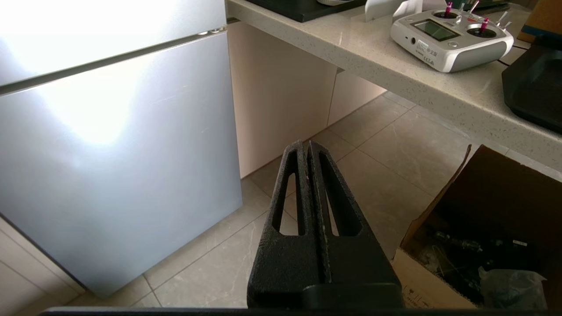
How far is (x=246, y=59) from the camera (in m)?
0.953

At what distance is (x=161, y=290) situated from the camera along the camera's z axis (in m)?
1.039

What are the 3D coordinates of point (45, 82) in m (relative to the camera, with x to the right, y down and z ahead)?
(-0.457, -0.137, 0.549)

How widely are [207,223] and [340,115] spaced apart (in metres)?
0.940

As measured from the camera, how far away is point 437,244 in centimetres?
117.9

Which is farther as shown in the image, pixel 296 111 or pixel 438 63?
pixel 296 111

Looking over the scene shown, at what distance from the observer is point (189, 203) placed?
1025 millimetres

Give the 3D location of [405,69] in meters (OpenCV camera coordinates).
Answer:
(0.219, -0.152, 0.515)

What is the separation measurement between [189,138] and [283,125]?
1.769 feet

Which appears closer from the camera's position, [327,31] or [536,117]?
[536,117]

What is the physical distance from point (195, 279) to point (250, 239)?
0.259m

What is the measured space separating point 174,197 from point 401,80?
775mm

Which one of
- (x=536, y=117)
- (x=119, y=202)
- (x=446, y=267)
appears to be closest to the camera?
(x=536, y=117)

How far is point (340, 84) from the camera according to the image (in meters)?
1.454

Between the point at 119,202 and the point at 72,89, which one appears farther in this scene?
the point at 119,202

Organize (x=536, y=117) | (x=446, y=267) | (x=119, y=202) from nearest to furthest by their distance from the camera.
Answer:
(x=536, y=117) → (x=119, y=202) → (x=446, y=267)

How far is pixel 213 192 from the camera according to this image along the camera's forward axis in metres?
1.081

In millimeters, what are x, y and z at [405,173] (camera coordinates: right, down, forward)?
(641, 99, 1500)

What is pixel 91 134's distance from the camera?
0.654 m

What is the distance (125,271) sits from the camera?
98.9 cm

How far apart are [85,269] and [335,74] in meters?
1.231

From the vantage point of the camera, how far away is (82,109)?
616 millimetres

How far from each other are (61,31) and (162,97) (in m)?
0.243
